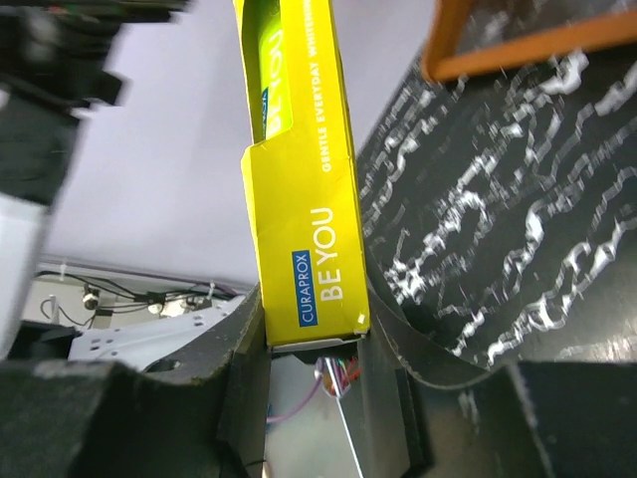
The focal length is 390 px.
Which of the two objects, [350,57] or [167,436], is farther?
[350,57]

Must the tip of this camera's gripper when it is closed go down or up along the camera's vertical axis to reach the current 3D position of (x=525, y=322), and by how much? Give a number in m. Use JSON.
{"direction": "down", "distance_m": 0.049}

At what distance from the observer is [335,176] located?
0.12 meters

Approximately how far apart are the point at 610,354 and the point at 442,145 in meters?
0.28

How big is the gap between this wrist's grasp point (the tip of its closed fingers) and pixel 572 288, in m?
0.25

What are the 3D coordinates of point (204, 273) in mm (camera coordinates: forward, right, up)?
(802, -243, -62)

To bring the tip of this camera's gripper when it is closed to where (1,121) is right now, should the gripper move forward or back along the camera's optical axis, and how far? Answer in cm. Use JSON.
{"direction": "forward", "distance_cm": 9.8}

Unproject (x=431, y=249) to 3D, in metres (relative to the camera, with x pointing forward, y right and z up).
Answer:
(0.447, 0.125, -0.007)

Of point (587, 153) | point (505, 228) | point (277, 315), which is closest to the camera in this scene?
point (277, 315)

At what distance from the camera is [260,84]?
141 mm

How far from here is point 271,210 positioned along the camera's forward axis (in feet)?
0.39

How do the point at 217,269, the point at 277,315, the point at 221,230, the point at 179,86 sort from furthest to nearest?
the point at 217,269 > the point at 221,230 > the point at 179,86 > the point at 277,315

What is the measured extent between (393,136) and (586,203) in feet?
0.96

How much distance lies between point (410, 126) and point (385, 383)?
1.598ft

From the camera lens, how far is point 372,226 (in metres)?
0.55

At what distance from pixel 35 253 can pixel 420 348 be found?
1.119 ft

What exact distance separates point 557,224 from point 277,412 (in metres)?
0.55

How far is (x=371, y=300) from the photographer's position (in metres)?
0.12

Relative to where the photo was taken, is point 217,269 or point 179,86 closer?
point 179,86

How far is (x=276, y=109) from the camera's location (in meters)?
0.13

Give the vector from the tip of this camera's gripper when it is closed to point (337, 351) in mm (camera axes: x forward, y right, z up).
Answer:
(330, 21, -113)

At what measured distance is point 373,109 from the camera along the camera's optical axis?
24.00 inches

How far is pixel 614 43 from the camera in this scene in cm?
31.5

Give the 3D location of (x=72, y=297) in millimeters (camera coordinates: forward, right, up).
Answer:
(714, -463, -100)

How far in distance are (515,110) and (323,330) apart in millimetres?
368

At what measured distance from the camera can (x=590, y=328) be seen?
0.947 ft

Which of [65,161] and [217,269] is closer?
[65,161]
